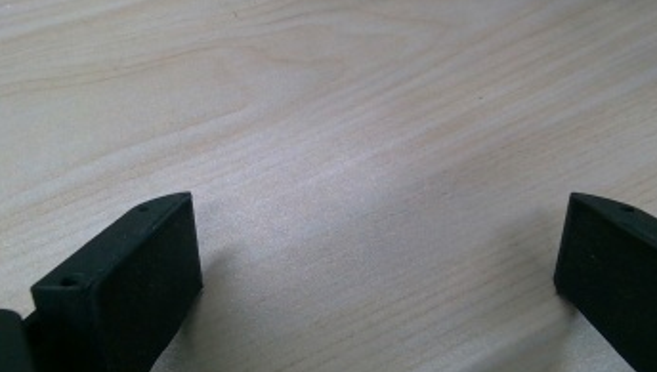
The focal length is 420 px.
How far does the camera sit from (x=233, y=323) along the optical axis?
0.304 ft

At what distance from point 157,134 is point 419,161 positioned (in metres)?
0.07

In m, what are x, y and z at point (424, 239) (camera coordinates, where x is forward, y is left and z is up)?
(0.101, -0.024, -0.013)

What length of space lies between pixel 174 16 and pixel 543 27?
4.70 inches

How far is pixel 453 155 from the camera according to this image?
112mm

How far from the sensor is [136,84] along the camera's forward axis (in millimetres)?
121

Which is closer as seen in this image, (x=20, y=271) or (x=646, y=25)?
(x=20, y=271)

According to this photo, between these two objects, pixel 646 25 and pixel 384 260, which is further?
pixel 646 25

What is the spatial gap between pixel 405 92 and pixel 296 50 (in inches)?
1.41

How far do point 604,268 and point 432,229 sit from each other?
0.04 metres

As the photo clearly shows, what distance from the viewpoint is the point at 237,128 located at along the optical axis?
115 millimetres

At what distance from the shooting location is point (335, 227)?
4.02 inches

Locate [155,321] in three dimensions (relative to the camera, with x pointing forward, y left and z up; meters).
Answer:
(0.073, 0.030, -0.024)

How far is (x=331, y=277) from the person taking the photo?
9.6 cm

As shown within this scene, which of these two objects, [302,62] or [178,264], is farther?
[302,62]

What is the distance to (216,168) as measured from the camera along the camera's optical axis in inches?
4.31

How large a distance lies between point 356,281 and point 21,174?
8.9 centimetres

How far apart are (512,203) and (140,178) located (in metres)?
0.10

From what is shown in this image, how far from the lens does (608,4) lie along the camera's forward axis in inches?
5.50

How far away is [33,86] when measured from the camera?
121 millimetres

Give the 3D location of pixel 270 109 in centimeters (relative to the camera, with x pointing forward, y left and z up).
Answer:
(11.8, 1.6, 2.1)
